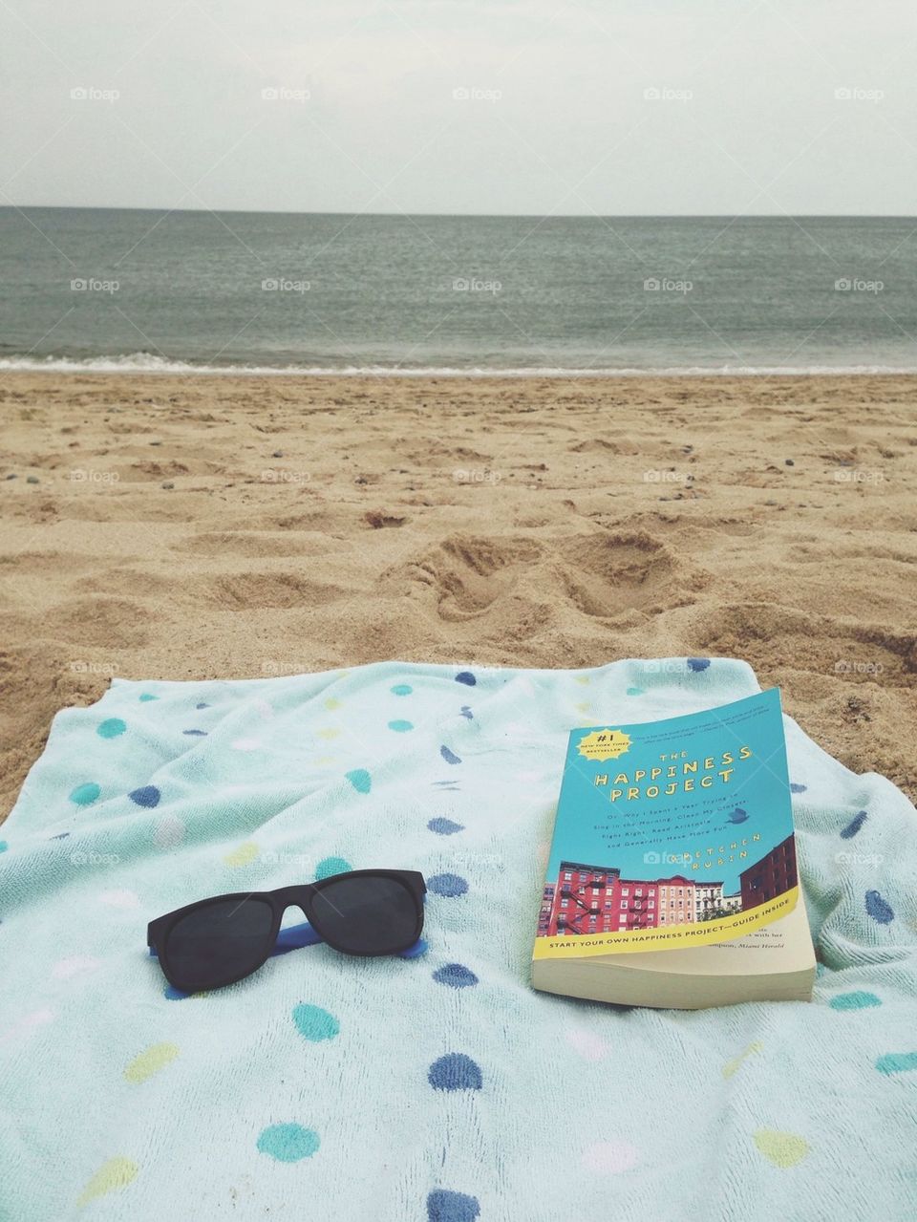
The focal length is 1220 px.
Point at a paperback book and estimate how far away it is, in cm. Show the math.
Location: (676, 864)
Endpoints: (648, 1003), (709, 710)
Size in pixels = √((709 - 648)² + (1003 - 710)²) = 299 px
Actual size ≈ 15.8 cm
Distance = focal length × actual size / size in pixels = 1220 × 15.8 / 299 = 64.5 cm
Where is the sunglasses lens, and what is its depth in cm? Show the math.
Location: (368, 915)
Endpoints: (312, 907), (421, 923)
Size in pixels = √((421 - 312)² + (923 - 907)²) = 110 px
Actual size ≈ 5.7 cm
Distance = focal length × actual size / size in pixels = 1220 × 5.7 / 110 = 63.2 cm
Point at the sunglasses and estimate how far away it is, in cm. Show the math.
Location: (259, 916)
Endpoints: (152, 951), (422, 897)
Size in pixels = √((422 - 152)² + (951 - 897)²) = 275 px
Actual size ≈ 14.2 cm
Distance = focal length × actual size / size in pixels = 1220 × 14.2 / 275 = 63.0 cm
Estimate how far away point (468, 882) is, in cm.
67.2
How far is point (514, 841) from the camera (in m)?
0.701
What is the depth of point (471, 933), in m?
0.641
